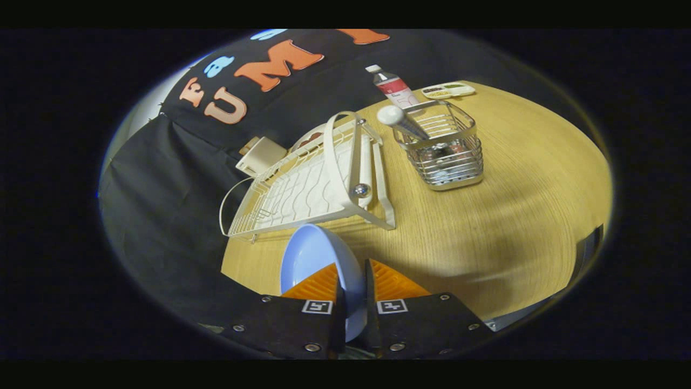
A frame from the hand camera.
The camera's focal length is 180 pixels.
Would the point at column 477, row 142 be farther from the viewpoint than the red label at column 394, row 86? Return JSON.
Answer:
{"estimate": false}
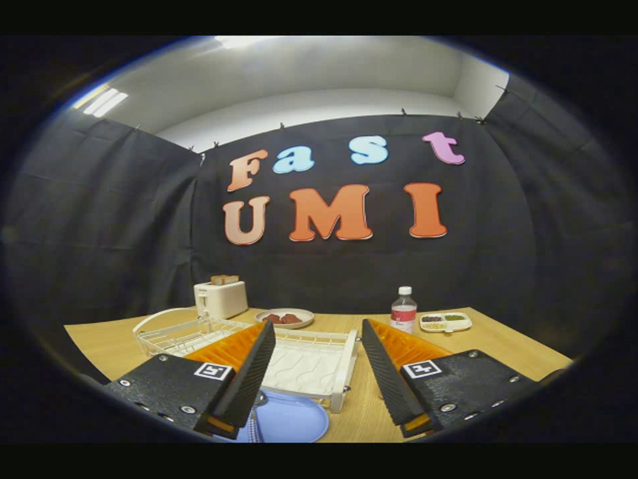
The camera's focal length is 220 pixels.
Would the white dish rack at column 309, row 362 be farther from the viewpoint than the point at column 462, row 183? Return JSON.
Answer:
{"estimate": false}
